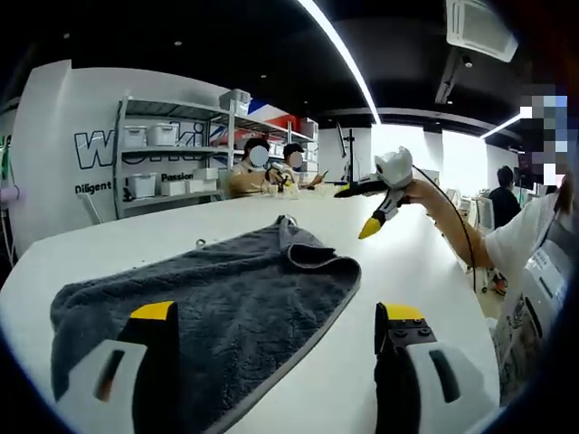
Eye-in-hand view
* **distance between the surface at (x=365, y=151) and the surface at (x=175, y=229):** 551.9cm
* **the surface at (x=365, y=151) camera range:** 496.1cm
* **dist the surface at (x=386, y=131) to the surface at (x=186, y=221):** 561.7cm
